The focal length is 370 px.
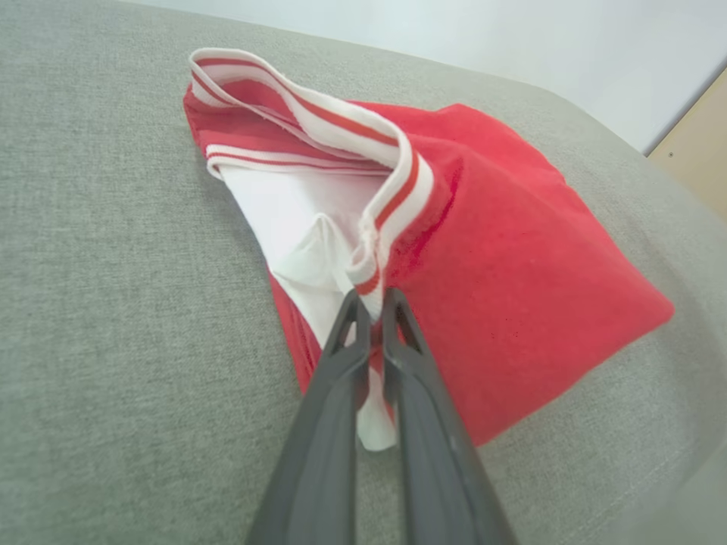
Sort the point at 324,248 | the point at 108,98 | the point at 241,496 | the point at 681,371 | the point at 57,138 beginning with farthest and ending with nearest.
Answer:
the point at 681,371 > the point at 108,98 > the point at 57,138 > the point at 324,248 > the point at 241,496

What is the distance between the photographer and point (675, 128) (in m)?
1.023

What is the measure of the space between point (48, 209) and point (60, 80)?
9.4 cm

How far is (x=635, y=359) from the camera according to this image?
0.214m

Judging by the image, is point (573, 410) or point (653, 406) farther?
point (653, 406)

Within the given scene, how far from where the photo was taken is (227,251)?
0.150 meters

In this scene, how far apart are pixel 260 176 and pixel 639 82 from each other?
1.160 meters

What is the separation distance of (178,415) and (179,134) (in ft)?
0.455

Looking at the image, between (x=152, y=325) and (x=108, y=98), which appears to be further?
(x=108, y=98)

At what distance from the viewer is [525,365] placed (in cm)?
13.8

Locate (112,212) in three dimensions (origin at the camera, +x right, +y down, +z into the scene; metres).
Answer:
(-0.098, -0.023, 0.142)

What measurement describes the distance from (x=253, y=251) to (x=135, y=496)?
9.4 cm

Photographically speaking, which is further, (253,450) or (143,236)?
(143,236)

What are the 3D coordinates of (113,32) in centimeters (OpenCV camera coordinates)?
(-16.3, -15.7, 23.8)

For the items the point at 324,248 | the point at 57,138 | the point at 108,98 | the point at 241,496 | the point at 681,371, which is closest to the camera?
the point at 241,496

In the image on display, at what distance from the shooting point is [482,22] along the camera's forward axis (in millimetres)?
658

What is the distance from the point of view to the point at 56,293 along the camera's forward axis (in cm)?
11.7

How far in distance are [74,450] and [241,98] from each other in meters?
0.143

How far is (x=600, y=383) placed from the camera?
0.625 feet

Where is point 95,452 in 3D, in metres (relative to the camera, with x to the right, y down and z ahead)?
(-0.074, 0.050, 0.097)

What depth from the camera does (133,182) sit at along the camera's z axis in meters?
0.154

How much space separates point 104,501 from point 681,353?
0.319 metres

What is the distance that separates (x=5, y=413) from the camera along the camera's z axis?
9.4 cm
